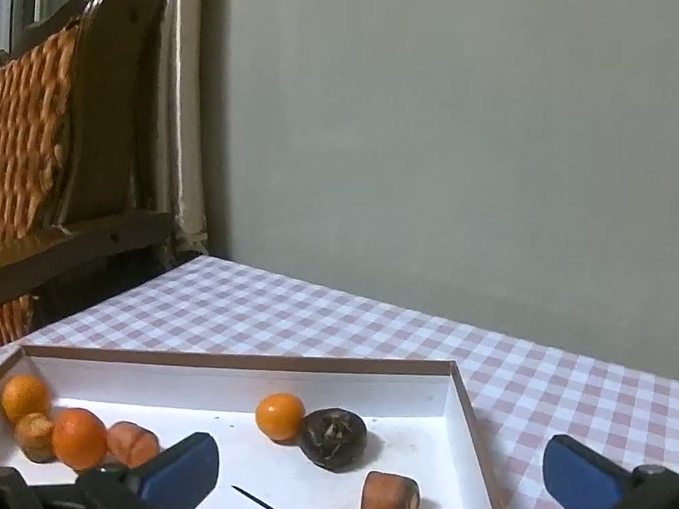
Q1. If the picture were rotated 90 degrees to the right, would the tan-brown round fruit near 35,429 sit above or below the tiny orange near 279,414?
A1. Above.

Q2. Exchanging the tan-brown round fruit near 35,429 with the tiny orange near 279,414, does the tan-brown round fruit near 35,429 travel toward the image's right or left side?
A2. Right.

